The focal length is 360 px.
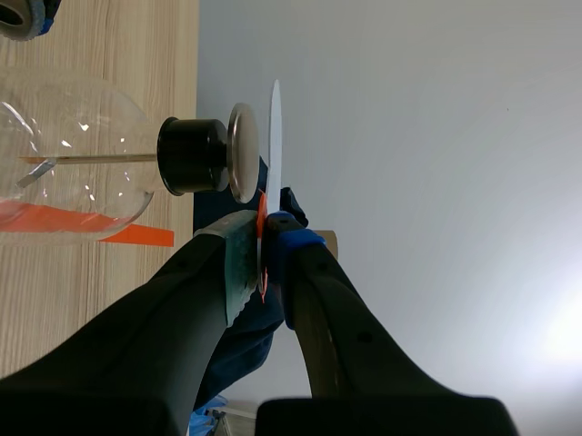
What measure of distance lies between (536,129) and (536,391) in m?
1.39

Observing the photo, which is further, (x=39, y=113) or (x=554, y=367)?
(x=554, y=367)

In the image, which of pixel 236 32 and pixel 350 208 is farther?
pixel 350 208

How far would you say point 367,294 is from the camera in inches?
52.14

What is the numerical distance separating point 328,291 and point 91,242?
271 millimetres

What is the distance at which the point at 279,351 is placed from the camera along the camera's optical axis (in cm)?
156.9

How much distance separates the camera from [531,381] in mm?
1609

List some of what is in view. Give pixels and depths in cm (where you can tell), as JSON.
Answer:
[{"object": "metal cap", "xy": [241, 153], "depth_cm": 16.3}, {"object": "disc", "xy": [274, 137]}]

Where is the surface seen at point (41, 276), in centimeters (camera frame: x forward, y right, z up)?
(23.6, -17.1, -4.1)

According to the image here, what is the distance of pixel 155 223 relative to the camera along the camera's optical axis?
39.4 cm

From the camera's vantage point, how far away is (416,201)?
106.4 centimetres

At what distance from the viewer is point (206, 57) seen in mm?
843

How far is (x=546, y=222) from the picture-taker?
42.31 inches

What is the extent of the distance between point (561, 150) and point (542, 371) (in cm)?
112.9

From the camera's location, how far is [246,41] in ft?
2.71

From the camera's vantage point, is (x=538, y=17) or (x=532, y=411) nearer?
(x=538, y=17)

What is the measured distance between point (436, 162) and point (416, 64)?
0.895ft

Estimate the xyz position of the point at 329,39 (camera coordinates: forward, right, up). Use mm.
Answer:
(826, 77, 413)
